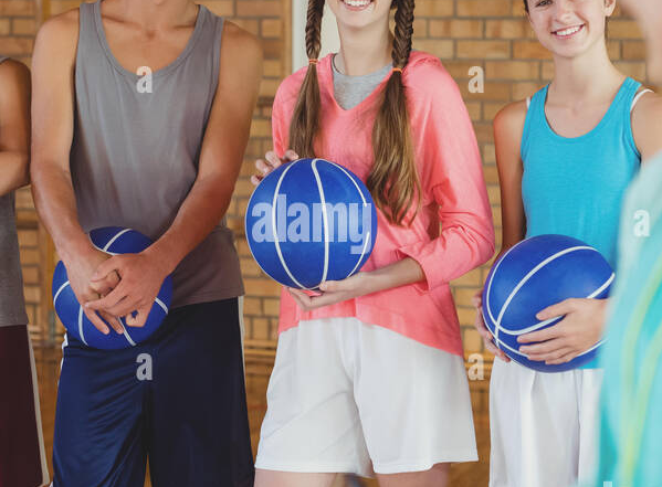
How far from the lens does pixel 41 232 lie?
6474mm

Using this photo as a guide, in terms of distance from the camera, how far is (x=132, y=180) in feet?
8.26

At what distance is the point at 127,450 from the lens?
2.48 metres

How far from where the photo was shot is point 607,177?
2.30 m

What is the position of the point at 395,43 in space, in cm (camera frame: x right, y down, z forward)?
(13, -39, 248)

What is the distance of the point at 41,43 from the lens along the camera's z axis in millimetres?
2536

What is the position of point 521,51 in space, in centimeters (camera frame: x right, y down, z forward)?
(93, -94, 621)

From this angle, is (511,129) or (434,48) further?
(434,48)

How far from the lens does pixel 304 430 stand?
2.34 metres

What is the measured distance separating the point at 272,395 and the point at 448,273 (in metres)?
0.42

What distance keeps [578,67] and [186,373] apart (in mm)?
965

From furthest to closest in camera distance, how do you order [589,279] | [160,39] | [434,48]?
[434,48] → [160,39] → [589,279]

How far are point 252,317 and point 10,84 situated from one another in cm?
404

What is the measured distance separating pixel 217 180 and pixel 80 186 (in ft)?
1.01

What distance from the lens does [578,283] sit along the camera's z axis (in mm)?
2154

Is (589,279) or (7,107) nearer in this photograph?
(589,279)

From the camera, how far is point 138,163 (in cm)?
251

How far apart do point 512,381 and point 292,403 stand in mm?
410

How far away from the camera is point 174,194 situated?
252 cm

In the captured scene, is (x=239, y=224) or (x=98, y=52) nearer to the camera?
(x=98, y=52)

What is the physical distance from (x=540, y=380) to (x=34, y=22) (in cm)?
502

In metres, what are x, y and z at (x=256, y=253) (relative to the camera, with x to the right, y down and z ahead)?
(-0.13, 0.02, 2.24)

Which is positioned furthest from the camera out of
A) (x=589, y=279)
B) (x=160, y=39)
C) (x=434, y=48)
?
(x=434, y=48)
